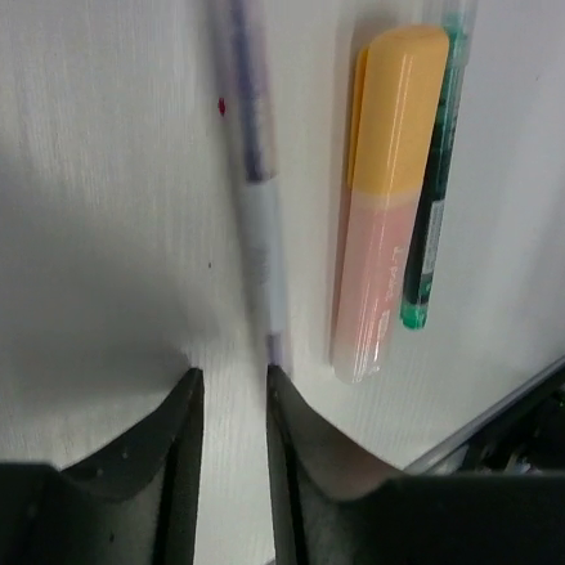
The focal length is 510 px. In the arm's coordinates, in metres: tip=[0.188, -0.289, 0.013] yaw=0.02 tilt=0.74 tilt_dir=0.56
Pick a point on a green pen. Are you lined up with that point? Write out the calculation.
Green pen: at (416, 276)
Where the gripper would land, going straight down: (215, 362)
Error right in the image ≈ 0.093 m
Error up in the image ≈ 0.003 m
Image right, in the arm's axes = (cos(yaw), sin(yaw)) = (cos(0.02), sin(0.02)) = (1.000, 0.020)
Image up, in the arm's axes = (-sin(yaw), cos(yaw)) = (-0.020, 1.000)
Move = error right · image right + error up · image up = 0.093 · (1.000, 0.020) + 0.003 · (-0.020, 1.000) = (0.093, 0.005) m
New position = tip + move = (0.188, -0.289) + (0.093, 0.005) = (0.281, -0.284) m
Length of the move = √(0.093² + 0.005²) = 0.093 m
Lined up (within 0.02 m)? 0.093 ≥ 0.02, so no
